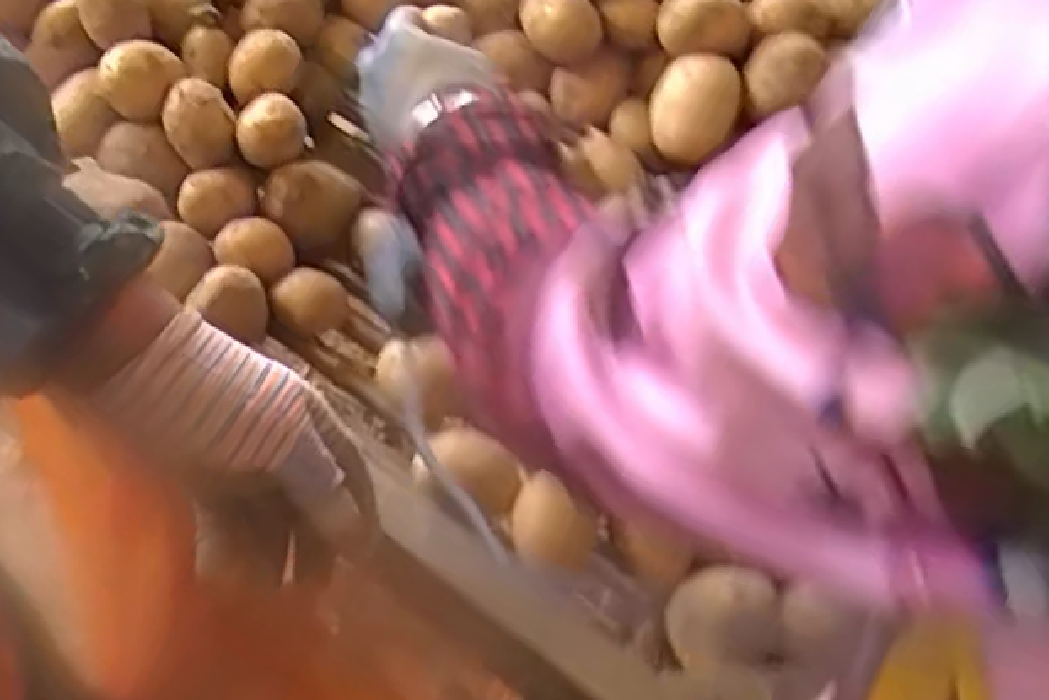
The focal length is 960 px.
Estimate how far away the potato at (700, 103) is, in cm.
69.0
